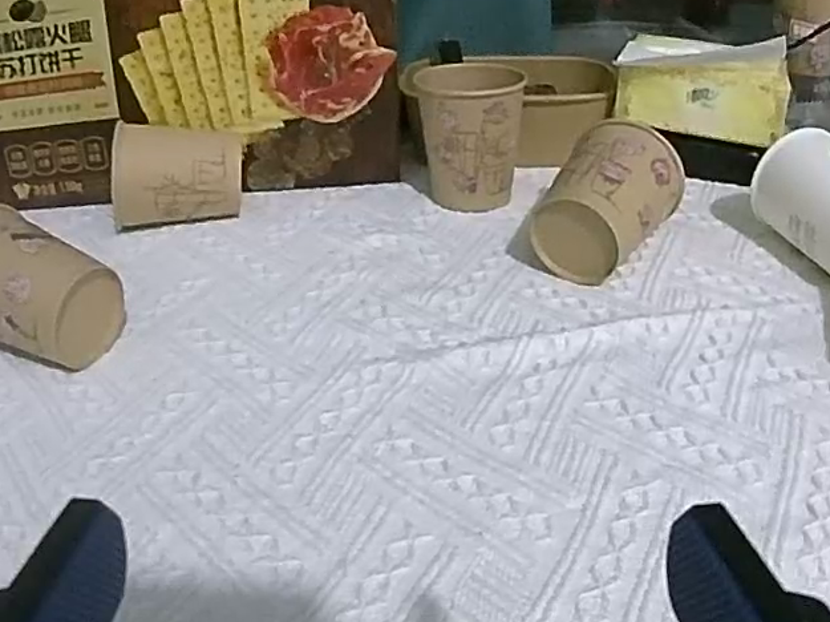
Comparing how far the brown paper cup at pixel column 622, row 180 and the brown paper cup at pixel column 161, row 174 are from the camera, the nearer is the brown paper cup at pixel column 622, row 180.
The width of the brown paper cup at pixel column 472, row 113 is 6.0 centimeters.
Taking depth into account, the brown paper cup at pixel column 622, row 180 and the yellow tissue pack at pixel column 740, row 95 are 16.1 centimeters apart.
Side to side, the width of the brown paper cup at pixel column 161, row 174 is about 8.3 centimeters.
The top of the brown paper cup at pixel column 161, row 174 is 6.2 centimeters above the table.
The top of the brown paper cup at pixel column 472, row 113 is 8.0 centimeters above the table.
